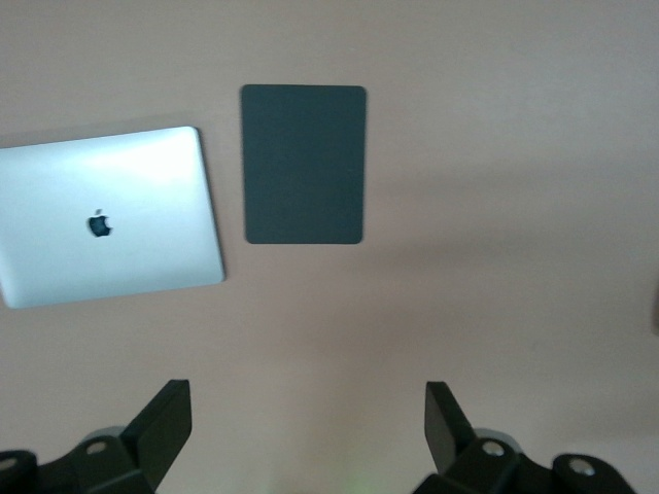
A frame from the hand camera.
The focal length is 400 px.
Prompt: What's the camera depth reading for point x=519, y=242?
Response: around 22.6 in

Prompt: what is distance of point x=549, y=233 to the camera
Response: around 22.6 in

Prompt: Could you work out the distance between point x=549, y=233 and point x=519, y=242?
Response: around 1.8 in

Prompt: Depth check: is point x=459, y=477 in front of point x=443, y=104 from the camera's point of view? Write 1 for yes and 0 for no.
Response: 1

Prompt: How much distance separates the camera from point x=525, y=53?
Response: around 20.3 in

